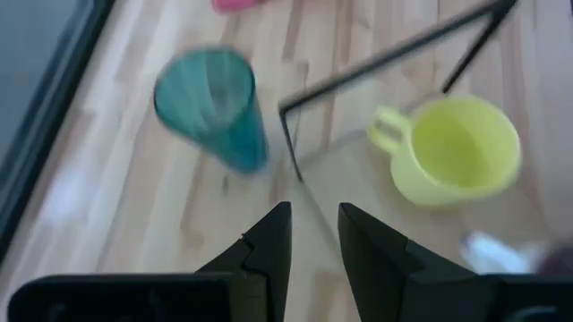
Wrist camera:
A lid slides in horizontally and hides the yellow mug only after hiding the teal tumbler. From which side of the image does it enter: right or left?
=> Left.
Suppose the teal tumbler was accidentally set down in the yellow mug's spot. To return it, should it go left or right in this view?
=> Left.
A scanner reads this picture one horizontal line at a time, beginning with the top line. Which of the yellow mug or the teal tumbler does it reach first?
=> The teal tumbler.
